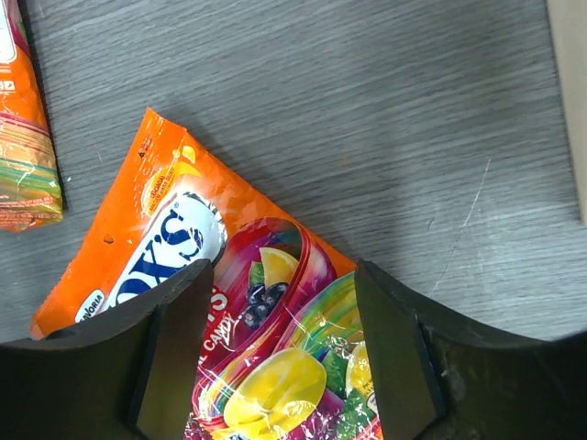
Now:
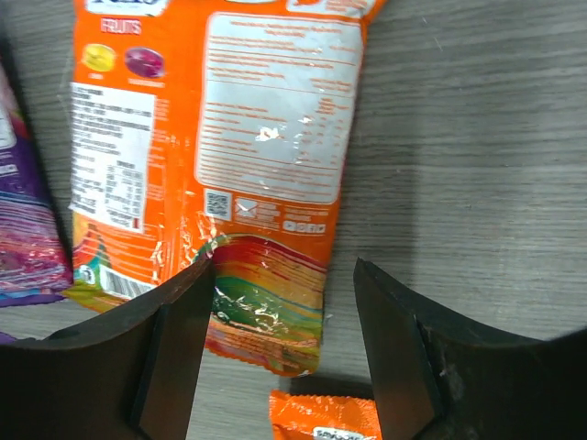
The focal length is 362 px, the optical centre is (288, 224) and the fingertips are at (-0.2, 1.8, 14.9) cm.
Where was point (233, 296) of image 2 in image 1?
out of view
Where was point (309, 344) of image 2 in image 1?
[46, 201]
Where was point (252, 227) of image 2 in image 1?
out of view
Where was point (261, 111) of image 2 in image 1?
out of view
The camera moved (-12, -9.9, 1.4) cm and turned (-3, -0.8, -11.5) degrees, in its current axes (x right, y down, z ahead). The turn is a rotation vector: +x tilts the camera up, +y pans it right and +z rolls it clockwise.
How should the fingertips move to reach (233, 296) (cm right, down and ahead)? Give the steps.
Same point in image 1: out of view, so can't triangulate
Depth ~ 15.3 cm
Right of the camera = (x - centre x) * depth / focal length = (233 - 288) * 15.3 / 362 = -2.3 cm
Down from the camera = (y - centre y) * depth / focal length = (296 - 224) * 15.3 / 362 = 3.0 cm
From the fingertips = (right, down, depth) - fingertips = (-2.3, 3.0, 15.3) - (-0.2, 1.8, 14.9) = (-2.1, 1.2, 0.4) cm
Between the fingers? maybe
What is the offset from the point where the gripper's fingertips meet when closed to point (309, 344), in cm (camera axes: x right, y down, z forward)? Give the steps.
Same point in image 1: (46, 201)
Lens distortion: small
With the camera's turn undone = (46, 201) rotated by (3, 0.8, 11.5) degrees = (63, 135)
Shift in x = 63 - 309 = -246 px
Pixels from centre = 63 - 288 = -225 px
Depth = (focal length * move right - pixels from centre * move ahead) / shift = (362 * (-12) - (-225) * 1.4) / (-246) = (-4344 - (-315)) / (-246) = -4029 / (-246) = 16.4 cm
Right of the camera = (x - centre x) * depth / focal length = (309 - 288) * 16.4 / 362 = 1.0 cm
Down from the camera = (y - centre y) * depth / focal length = (344 - 224) * 16.4 / 362 = 5.4 cm
From the fingertips = (right, down, depth) - fingertips = (1.0, 5.4, 16.4) - (-0.2, 1.8, 14.9) = (1.2, 3.6, 1.5) cm
Between the fingers? no
